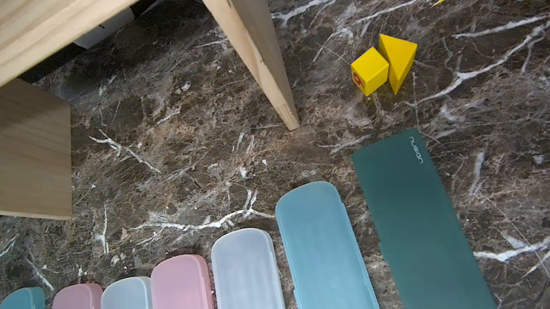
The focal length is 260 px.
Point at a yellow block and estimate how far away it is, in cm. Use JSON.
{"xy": [370, 66], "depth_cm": 27.5}
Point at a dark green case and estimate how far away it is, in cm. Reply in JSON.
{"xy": [424, 245], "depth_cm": 23.6}
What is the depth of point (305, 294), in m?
0.273
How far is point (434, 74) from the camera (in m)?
0.283
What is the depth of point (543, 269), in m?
0.225
